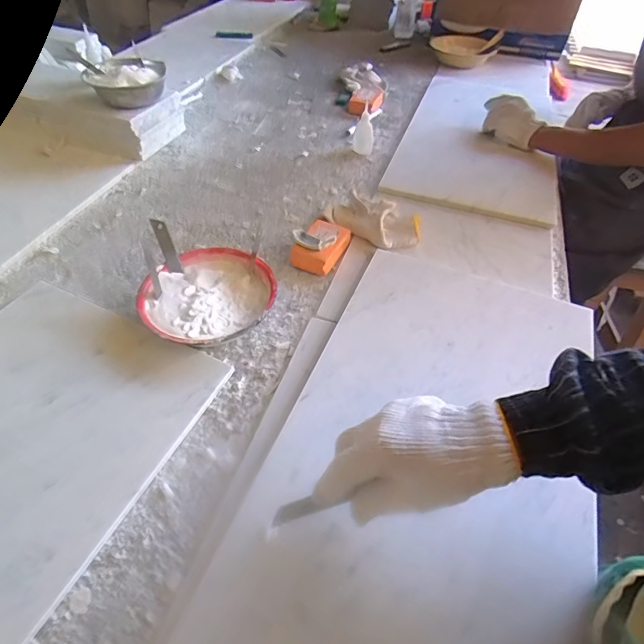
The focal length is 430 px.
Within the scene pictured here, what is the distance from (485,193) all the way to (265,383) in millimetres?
547

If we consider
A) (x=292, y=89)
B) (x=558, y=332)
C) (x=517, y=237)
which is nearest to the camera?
(x=558, y=332)

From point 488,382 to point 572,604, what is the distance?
0.730 ft

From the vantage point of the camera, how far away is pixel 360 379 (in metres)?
0.497

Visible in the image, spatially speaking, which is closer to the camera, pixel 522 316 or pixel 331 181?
pixel 522 316

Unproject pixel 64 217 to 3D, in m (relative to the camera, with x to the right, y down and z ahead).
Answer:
(-0.406, -0.165, 0.686)

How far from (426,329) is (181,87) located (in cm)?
93.8

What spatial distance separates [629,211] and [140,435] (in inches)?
39.01

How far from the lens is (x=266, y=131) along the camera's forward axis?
0.931 metres

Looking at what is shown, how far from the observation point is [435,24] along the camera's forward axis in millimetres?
1296

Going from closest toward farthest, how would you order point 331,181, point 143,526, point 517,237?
point 143,526, point 517,237, point 331,181

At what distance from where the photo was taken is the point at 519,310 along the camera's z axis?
57.6 centimetres

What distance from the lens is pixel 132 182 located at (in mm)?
775

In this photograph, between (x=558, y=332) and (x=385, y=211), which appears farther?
(x=385, y=211)

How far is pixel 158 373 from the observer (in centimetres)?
49.2

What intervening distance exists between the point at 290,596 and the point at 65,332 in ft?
1.266

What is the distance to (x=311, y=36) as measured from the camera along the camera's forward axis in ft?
4.449

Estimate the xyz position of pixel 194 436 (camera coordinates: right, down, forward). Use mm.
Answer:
(-134, 121, 460)

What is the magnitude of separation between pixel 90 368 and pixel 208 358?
0.424 ft

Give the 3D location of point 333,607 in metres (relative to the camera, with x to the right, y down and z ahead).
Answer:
(0.010, 0.231, 0.352)

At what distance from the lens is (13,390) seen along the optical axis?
1.522 ft

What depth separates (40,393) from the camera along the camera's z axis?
1.526ft

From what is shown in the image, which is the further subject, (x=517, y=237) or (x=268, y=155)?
(x=268, y=155)
